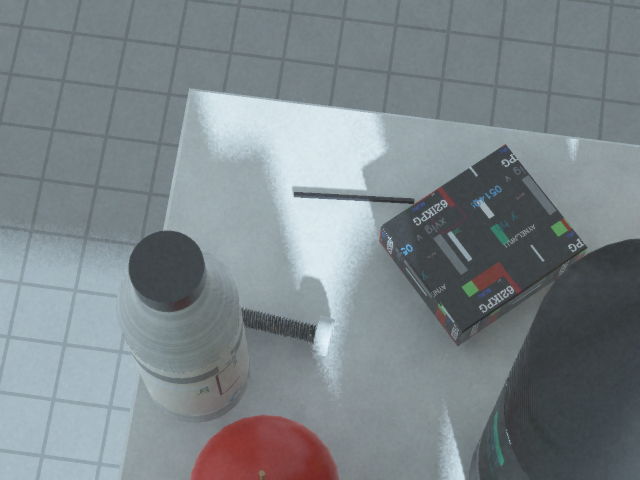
What is the true 3D distance from the box at pixel [481, 244] to the bottle at pixel [184, 327]? A rough figure will do.
around 19 cm
Calculate the distance from point [383, 244] to the bolt at pixel [293, 328]. A rough figure will do.
around 6 cm
What's the distance to the bottle at pixel [184, 327] from the camera position? A rough figure will do.
around 63 cm
By what amount is point [172, 127] deeper than the box at pixel [481, 244]? A rough figure will do.
around 82 cm
Is the gap between the camera and the bolt at pixel [293, 328] smaller than 40 cm?
no
